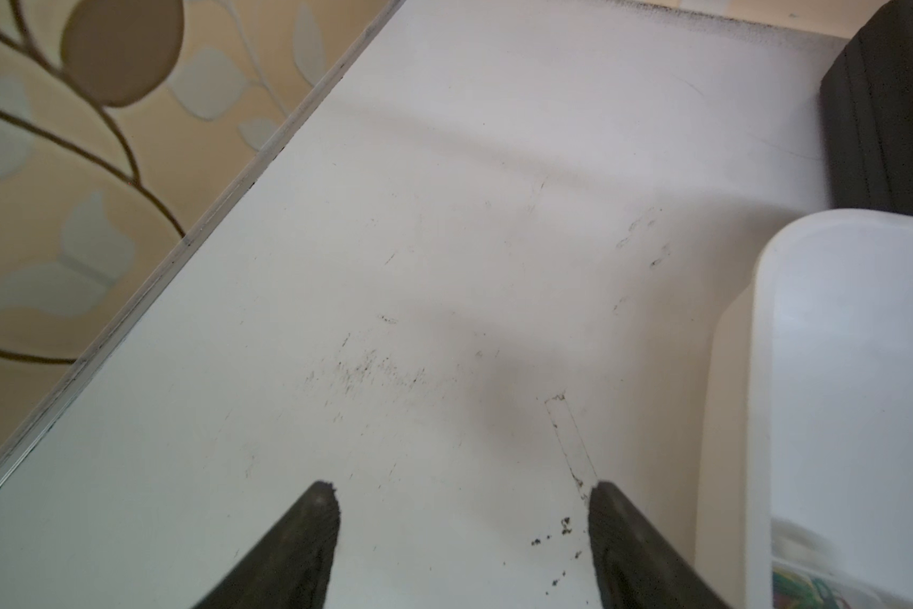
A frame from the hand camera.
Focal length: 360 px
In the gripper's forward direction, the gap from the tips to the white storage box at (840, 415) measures 7.9 cm.
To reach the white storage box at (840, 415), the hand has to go right.
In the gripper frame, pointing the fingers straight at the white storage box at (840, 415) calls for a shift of 19.8 cm to the right and 4.7 cm down.
